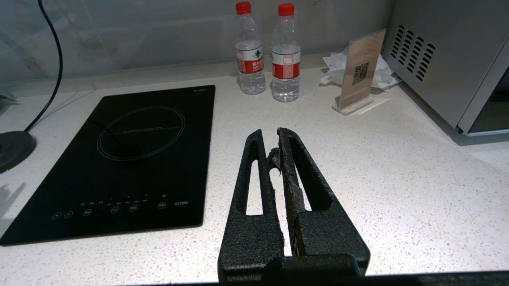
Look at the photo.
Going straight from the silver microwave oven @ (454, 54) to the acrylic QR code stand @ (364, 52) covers 15 centimeters.
